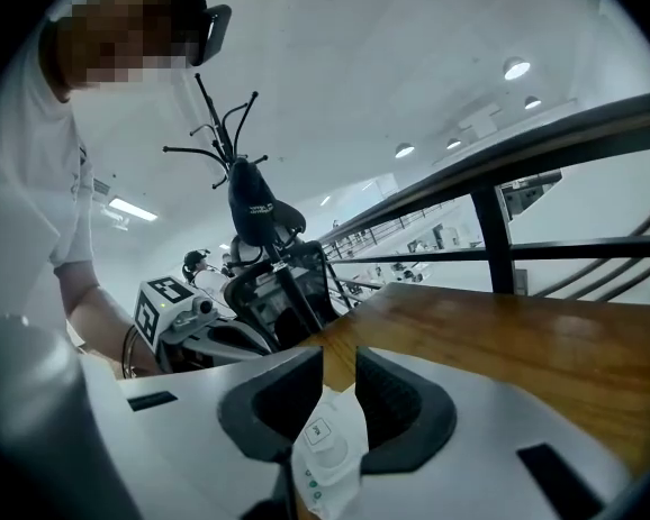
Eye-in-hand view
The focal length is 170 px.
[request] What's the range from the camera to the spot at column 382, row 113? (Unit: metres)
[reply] 3.373 metres
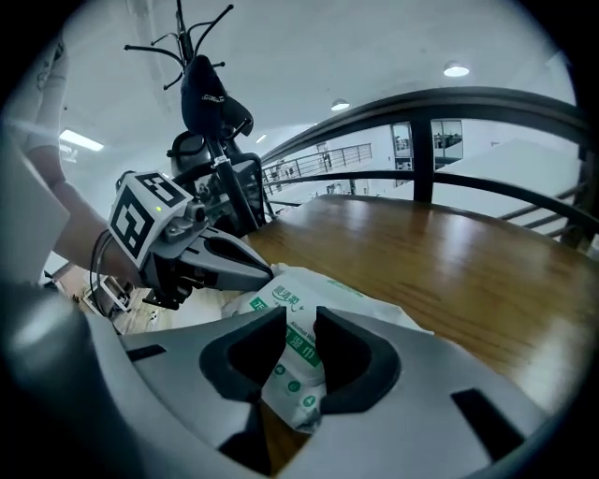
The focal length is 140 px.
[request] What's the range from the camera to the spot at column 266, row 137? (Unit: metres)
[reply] 3.821 metres
